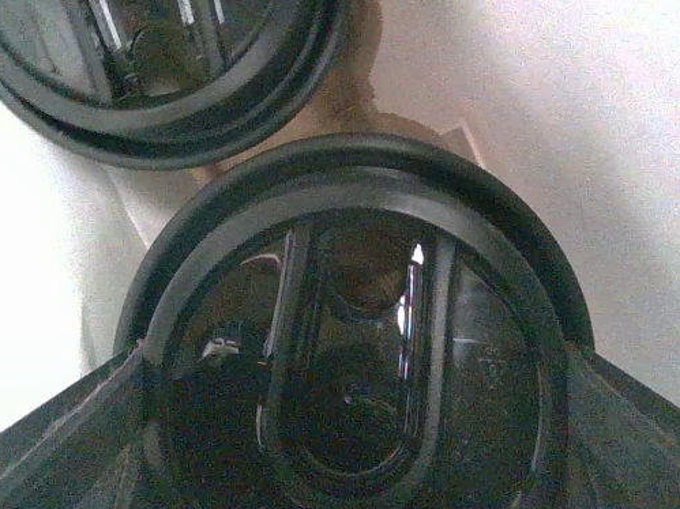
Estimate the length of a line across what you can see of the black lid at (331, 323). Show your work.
Actual span ≈ 7.0 cm
Edges: (149, 325), (559, 321)
Span in pixels = √((559 − 149)² + (325 − 321)²) = 410 px
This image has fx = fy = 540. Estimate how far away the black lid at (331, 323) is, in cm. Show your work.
Distance = focal length × actual span ÷ span in pixels = 540 × 7.0 ÷ 410 = 9.2 cm
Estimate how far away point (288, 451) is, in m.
0.090
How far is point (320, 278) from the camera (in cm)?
9.3
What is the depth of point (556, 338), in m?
0.090
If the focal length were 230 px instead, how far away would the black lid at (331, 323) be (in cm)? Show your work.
Distance = focal length × actual span ÷ span in pixels = 230 × 7.0 ÷ 410 = 3.9 cm
